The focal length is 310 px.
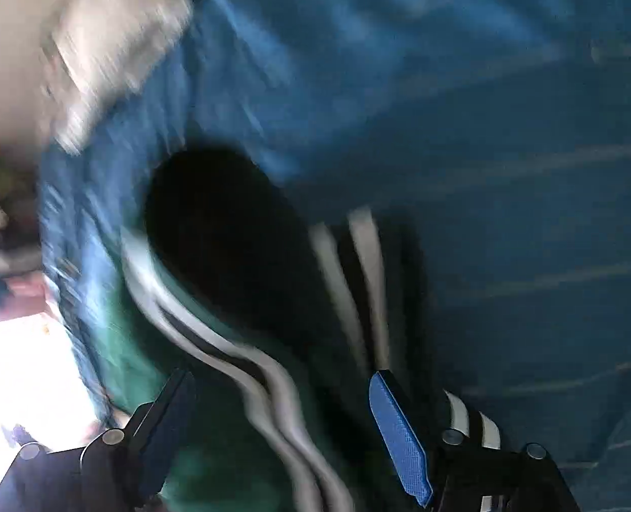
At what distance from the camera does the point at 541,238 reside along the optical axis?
0.475 ft

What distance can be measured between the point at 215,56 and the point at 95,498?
1.123 ft

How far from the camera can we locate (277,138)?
23.5 cm

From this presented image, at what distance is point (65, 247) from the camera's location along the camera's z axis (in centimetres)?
52.4

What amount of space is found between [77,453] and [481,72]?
259 mm

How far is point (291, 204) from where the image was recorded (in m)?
0.231

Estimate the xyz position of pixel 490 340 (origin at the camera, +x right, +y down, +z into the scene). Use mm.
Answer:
(106, 47, 162)

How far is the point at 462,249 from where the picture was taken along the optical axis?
0.172 m

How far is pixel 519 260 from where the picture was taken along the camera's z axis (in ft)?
0.503

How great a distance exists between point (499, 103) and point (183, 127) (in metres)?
0.290

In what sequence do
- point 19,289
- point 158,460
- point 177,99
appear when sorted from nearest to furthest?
1. point 158,460
2. point 177,99
3. point 19,289

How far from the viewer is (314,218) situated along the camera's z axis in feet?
0.727

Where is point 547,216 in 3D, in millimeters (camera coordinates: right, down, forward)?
(133, -27, 142)

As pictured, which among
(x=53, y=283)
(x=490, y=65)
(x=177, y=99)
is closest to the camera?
(x=490, y=65)

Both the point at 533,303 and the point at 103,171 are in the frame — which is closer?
the point at 533,303

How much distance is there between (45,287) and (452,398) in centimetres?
170.0

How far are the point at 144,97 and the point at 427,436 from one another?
17.53 inches

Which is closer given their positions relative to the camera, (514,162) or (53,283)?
(514,162)

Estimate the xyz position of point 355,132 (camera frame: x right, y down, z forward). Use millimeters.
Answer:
(28, -84, 201)

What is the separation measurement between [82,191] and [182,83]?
0.335 meters

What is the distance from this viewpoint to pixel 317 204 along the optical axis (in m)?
0.220

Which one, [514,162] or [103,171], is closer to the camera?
[514,162]

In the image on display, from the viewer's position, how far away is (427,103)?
0.174m
